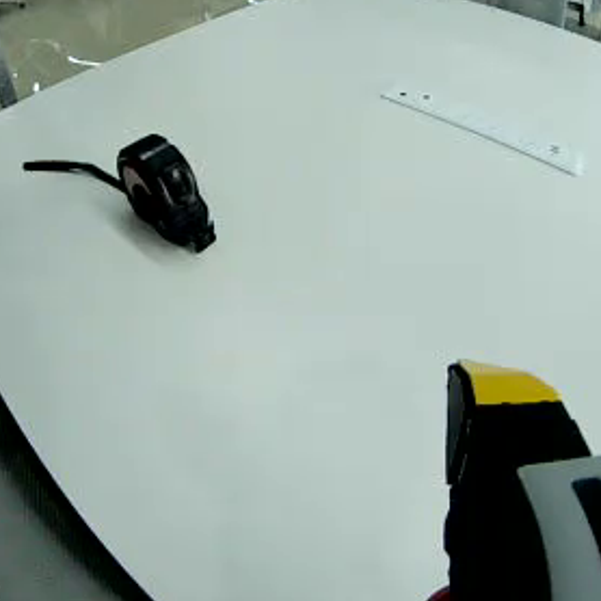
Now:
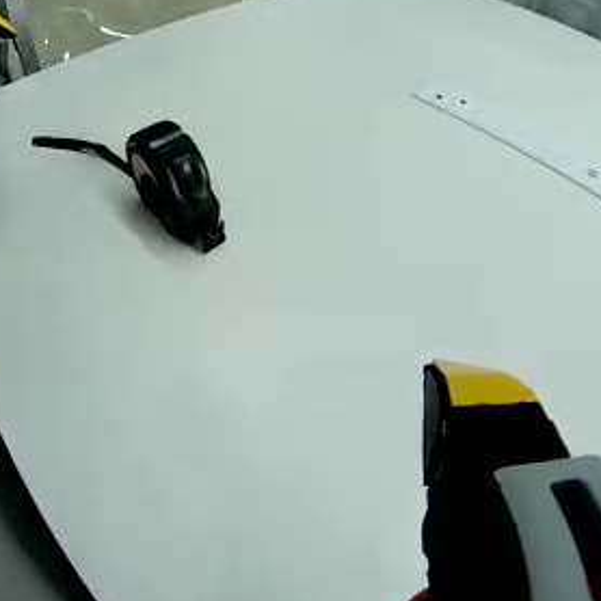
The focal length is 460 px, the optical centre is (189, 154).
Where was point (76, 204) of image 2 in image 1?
[73, 221]
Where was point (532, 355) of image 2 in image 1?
[516, 317]
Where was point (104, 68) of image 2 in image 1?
[84, 93]
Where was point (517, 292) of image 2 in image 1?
[495, 263]
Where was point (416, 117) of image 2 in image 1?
[384, 115]
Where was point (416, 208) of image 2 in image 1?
[391, 197]
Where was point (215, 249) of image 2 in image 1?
[207, 249]
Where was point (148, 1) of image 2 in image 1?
[114, 27]
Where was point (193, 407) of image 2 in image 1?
[205, 393]
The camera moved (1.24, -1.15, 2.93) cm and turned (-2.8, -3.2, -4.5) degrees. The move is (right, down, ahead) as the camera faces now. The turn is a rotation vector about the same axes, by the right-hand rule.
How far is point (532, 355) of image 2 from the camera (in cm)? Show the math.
In image 1: (516, 317)
Lens distortion: too large to triangulate
Estimated depth ≈ 25.0 cm
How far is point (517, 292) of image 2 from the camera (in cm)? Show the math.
In image 1: (495, 263)
Lens distortion: too large to triangulate
Estimated depth ≈ 29.7 cm
